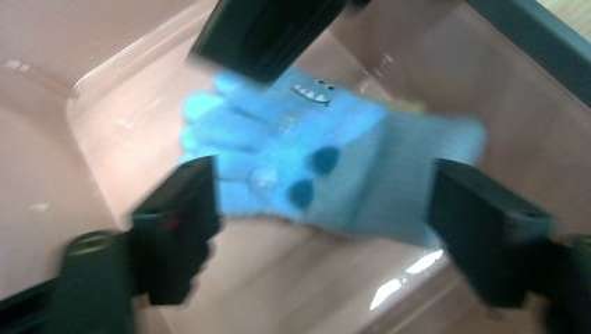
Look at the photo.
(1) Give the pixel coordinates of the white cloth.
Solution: no white cloth in view
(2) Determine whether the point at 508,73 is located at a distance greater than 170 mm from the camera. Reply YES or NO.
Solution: NO
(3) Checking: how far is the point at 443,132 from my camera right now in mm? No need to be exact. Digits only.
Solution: 131
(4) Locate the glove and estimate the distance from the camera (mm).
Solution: 307,163, 146 mm
